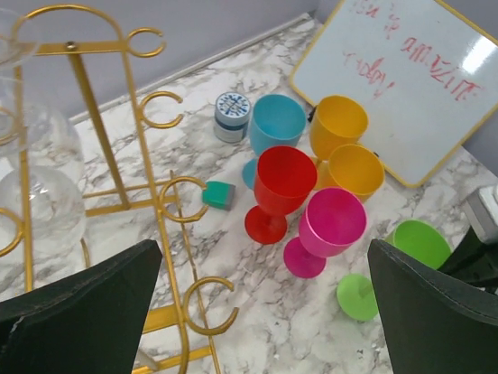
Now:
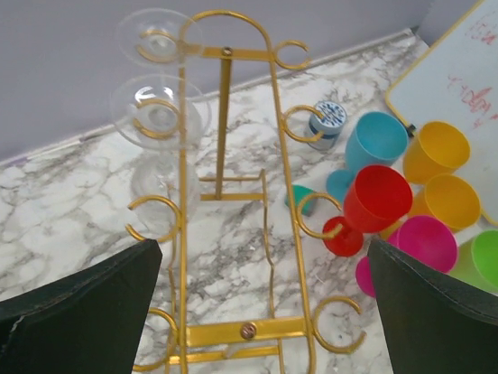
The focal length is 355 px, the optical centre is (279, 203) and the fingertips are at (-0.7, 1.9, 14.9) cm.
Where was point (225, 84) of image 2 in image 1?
[81, 81]
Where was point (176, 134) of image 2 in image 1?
[13, 138]
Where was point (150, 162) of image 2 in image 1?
[10, 178]
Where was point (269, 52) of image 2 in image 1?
[120, 42]
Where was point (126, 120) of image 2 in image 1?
out of view
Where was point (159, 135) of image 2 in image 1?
out of view
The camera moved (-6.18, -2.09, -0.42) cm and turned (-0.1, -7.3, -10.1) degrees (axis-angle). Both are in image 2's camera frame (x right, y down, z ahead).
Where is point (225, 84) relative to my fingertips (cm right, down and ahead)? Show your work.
Match in image 1: (81, 81)
Lens distortion: small
Without the rotation = (81, 81) rotated by (0.1, 7.3, 10.1) degrees = (159, 60)
Parallax in x = 159 - 225 = -66 px
Pixels from centre = 159 - 279 = -120 px
Depth = (focal length × move right - pixels from centre × move ahead) / parallax = (355 × (-6.18) - (-120) × (-0.42)) / (-66) = (-2193.9 - 50.4) / (-66) = -2244.3 / (-66) = 34.0 cm
Right of the camera = (x - centre x) × depth / focal length = (225 - 279) × 34.0 / 355 = -5.2 cm
Down from the camera = (y - centre y) × depth / focal length = (84 - 203) × 34.0 / 355 = -11.4 cm
From the fingertips = (right, down, depth) - fingertips = (-5.2, -11.4, 34.0) - (-0.7, 1.9, 14.9) = (-4.5, -13.3, 19.1) cm
Between the fingers? no
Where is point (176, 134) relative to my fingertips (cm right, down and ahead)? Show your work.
Match in image 1: (13, 138)
Lens distortion: small
Without the rotation = (13, 138) rotated by (0.1, 7.3, 10.1) degrees = (91, 104)
Parallax in x = 91 - 176 = -85 px
Pixels from centre = 91 - 279 = -188 px
Depth = (focal length × move right - pixels from centre × move ahead) / parallax = (355 × (-6.18) - (-188) × (-0.42)) / (-85) = (-2193.9 - 78.96) / (-85) = -2272.86 / (-85) = 26.7 cm
Right of the camera = (x - centre x) × depth / focal length = (176 - 279) × 26.7 / 355 = -7.7 cm
Down from the camera = (y - centre y) × depth / focal length = (134 - 203) × 26.7 / 355 = -5.2 cm
From the fingertips = (right, down, depth) - fingertips = (-7.7, -5.2, 26.7) - (-0.7, 1.9, 14.9) = (-7.0, -7.1, 11.8) cm
Between the fingers? no
